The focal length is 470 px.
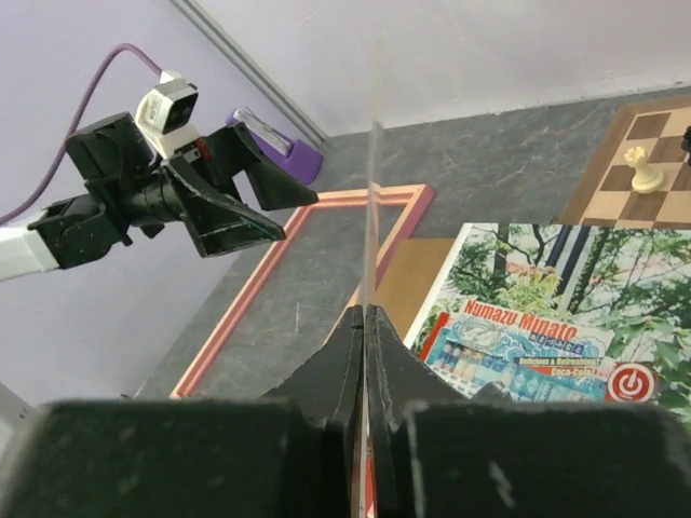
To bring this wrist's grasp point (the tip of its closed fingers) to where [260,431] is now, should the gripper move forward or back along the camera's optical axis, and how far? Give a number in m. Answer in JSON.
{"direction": "back", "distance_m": 0.117}

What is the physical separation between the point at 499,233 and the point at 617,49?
9.78 inches

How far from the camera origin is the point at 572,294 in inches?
14.00

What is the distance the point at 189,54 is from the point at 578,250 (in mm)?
898

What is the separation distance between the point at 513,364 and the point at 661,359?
0.106 metres

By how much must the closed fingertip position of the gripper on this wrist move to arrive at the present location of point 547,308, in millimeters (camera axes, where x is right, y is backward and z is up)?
(156, -216, -22)

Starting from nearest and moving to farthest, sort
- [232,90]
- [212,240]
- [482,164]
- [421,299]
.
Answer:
[212,240], [421,299], [482,164], [232,90]

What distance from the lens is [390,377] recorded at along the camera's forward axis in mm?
86

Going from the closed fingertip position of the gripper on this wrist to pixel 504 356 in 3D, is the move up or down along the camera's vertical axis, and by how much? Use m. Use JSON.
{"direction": "down", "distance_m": 0.062}

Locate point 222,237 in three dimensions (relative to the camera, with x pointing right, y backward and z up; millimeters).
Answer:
(-116, -449, 20)

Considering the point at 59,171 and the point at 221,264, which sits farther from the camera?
the point at 221,264

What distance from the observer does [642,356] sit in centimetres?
29.2

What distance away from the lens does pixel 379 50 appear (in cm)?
73.0

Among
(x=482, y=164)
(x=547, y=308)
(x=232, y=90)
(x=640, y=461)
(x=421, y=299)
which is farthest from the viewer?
(x=232, y=90)

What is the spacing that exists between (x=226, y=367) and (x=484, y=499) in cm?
77.1

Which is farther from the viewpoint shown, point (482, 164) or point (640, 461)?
point (482, 164)

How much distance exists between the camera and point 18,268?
50.2 cm

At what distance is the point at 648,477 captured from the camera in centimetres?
2.9

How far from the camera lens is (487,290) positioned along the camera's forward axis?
1.391 ft

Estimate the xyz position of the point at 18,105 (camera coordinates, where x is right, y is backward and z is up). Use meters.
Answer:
(-0.578, -0.851, 0.273)

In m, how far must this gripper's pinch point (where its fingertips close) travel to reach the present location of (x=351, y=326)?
0.031

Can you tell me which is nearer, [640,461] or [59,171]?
[640,461]

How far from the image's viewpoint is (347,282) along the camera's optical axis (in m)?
0.660

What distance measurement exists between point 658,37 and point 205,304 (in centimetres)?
86.9

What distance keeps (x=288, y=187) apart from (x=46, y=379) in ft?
2.447

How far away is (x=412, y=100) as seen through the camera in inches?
31.11

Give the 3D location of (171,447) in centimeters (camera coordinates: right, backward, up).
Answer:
(-1.2, -3.2, -1.3)
